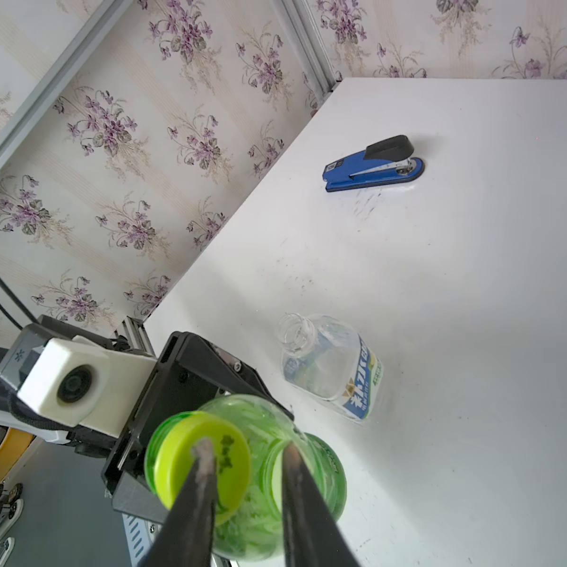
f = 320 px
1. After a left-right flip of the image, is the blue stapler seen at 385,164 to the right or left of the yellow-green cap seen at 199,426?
Left
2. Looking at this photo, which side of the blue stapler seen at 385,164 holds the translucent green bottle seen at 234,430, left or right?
Left
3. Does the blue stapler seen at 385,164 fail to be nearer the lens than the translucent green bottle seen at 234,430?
Yes
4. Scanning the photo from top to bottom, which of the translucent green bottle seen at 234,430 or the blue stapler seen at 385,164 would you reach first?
The blue stapler
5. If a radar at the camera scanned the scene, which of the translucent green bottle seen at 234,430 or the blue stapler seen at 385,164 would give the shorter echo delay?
The translucent green bottle
